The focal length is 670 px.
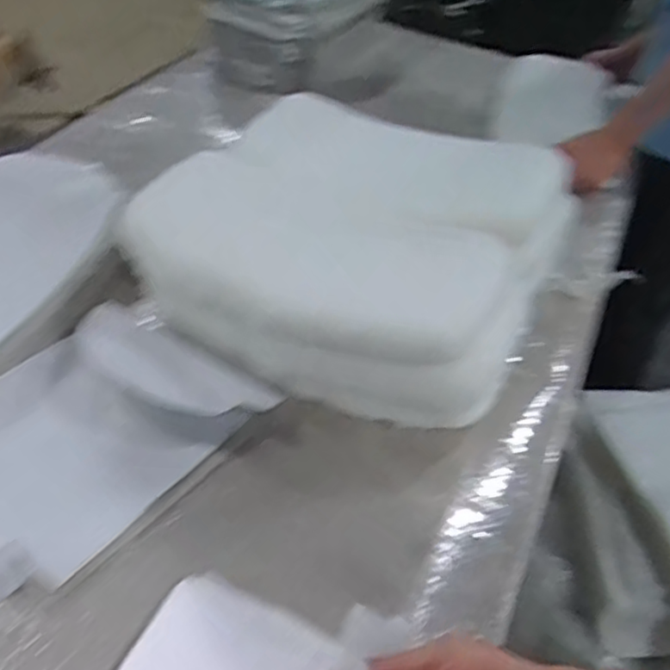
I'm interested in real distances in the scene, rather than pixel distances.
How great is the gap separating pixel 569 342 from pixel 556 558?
45.9 cm

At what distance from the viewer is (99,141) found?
1310 mm

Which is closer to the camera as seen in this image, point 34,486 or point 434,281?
point 34,486

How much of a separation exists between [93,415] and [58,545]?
0.142 meters

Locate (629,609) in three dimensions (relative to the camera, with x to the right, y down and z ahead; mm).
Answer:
(465, 434, 1063)

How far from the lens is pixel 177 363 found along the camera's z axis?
2.598 feet

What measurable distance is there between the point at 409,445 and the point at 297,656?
0.278m

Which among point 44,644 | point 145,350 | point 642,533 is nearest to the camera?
point 44,644

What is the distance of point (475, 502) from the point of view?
75.0cm

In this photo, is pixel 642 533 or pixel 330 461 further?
pixel 642 533

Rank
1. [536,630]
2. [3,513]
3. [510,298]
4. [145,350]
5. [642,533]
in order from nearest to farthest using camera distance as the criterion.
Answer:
[3,513], [145,350], [510,298], [642,533], [536,630]

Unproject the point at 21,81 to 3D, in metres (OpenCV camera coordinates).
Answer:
(-0.951, -0.769, 2.037)

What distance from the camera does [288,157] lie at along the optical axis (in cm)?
92.6

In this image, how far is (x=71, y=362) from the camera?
2.538 ft

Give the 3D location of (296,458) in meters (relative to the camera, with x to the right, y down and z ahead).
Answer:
(-0.043, 0.140, 0.762)

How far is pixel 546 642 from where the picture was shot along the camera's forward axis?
47.14 inches

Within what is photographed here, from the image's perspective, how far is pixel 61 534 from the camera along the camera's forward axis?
2.325ft

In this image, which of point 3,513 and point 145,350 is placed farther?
point 145,350

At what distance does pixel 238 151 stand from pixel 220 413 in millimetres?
377

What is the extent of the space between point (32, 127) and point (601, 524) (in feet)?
6.511

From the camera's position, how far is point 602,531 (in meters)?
1.103

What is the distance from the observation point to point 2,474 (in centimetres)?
71.6

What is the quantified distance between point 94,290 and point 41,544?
0.336m
